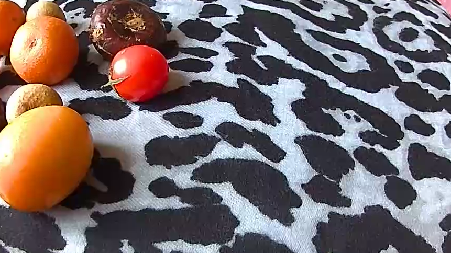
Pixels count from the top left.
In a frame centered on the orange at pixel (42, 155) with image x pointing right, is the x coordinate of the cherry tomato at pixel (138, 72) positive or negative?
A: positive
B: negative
A
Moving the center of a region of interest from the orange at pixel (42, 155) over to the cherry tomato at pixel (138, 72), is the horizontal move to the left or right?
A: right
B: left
A
